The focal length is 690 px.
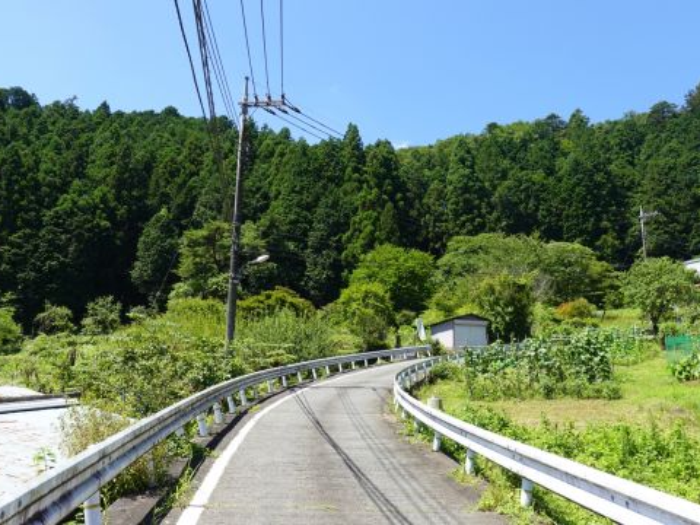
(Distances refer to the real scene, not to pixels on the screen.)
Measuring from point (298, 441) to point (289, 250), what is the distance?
64910 mm

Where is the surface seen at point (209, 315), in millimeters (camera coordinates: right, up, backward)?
(-7091, -2689, -34923)

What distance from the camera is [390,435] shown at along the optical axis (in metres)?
13.2

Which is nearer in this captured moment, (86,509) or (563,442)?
(86,509)

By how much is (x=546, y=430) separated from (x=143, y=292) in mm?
70538

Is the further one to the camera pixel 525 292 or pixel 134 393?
pixel 525 292

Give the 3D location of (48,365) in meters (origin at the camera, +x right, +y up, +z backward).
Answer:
(-12.16, -4.16, -28.22)

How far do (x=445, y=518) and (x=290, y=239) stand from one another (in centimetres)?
7312

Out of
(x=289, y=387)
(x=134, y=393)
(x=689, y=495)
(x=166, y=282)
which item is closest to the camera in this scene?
(x=689, y=495)

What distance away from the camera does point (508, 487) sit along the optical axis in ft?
24.0

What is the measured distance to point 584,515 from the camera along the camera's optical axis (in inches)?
264

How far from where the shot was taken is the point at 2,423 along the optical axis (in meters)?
15.1

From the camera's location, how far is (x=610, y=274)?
6835cm

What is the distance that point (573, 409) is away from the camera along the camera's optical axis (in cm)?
1896

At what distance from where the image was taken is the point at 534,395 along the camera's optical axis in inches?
899

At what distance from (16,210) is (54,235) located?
17.1 feet

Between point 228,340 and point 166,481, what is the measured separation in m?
16.1

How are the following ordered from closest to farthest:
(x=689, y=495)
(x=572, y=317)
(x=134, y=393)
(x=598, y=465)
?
(x=689, y=495)
(x=598, y=465)
(x=134, y=393)
(x=572, y=317)

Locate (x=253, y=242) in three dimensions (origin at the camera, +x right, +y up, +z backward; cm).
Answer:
(-945, 192, -6741)

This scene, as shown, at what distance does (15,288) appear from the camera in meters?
71.6

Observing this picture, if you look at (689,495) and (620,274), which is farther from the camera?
(620,274)

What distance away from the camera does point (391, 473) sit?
895cm

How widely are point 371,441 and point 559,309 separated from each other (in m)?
50.5
